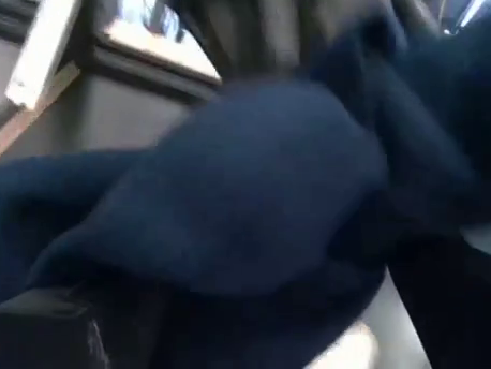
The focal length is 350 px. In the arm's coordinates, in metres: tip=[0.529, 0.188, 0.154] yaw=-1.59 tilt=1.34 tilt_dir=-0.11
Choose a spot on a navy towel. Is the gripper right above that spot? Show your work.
Navy towel: pixel (237, 197)
Spot straight below the gripper: (291, 236)
Offset right in the picture ≈ -0.026 m
Offset up in the picture ≈ -0.024 m, after correcting for the viewing angle (in raw pixels, the point is above the landing spot)
Picture right, in the arm's axes = (cos(yaw), sin(yaw)) = (cos(-1.59), sin(-1.59)) = (-0.019, -1.000)
Picture up, in the arm's axes = (-sin(yaw), cos(yaw)) = (1.000, -0.019)
Move = offset right × picture right + offset up × picture up = -0.026 × (-0.019, -1.000) + (-0.024) × (1.000, -0.019) = (-0.024, 0.026) m
Target = tip + move = (0.529, 0.188) + (-0.024, 0.026) = (0.505, 0.214) m
Length of the move = √((-0.024)² + 0.026²) = 0.035 m
Lined up (within 0.02 m)? 0.035 ≥ 0.02, so no
